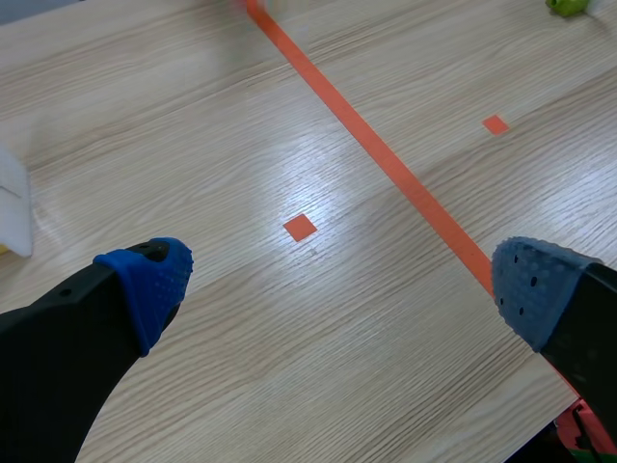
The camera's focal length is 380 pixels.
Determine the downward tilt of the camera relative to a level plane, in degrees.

about 65°

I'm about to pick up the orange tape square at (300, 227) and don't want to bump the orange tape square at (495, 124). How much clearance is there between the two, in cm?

about 18.6 centimeters

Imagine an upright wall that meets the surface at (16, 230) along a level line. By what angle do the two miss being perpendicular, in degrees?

about 82°

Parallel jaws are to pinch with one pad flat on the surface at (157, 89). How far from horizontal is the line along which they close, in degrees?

about 90°

